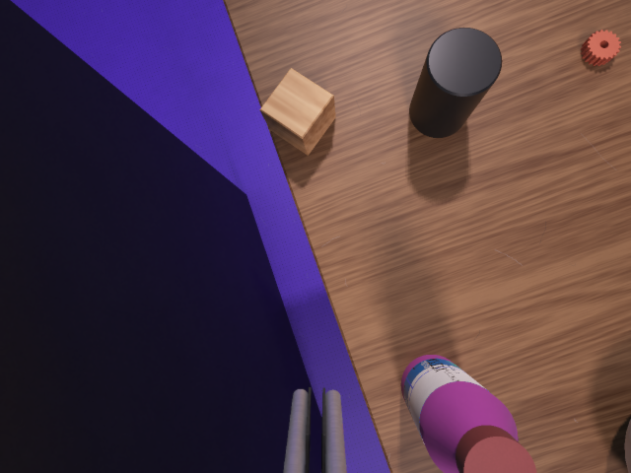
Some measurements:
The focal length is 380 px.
how far in front of the tool tip is the cylinder, along the approach
Reply in plain English.
I'd say 13.7 cm.
Lateral offset direction of the block relative to the TCP: left or right? Reply in plain English.
Confirmed: left.
Side offset from my fingertips to the cylinder? Reply in plain English.
Roughly 8.6 cm right.
Compute the distance from the fingertips to the spot at pixel x=450, y=197. Reply in plain English.
Close to 22.5 cm.
Do you know how far the fingertips are from the bottle? Reply in plain English.
It's 9.3 cm.
